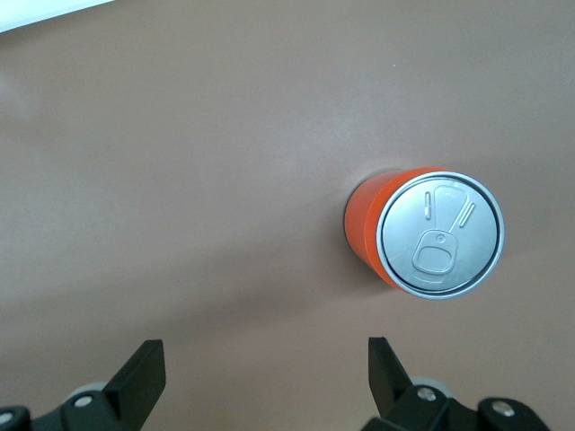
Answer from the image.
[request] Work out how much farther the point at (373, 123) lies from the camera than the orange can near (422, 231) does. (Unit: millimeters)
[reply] That's about 177 mm.
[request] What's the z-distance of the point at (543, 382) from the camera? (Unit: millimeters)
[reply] It's about 670 mm away.
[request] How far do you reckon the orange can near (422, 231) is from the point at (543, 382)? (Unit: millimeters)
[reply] Straight line: 497 mm.
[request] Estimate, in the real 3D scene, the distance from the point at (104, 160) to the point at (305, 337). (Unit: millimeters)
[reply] Around 496 mm, point to point.
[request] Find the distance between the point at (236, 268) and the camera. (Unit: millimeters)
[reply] Close to 648 mm.
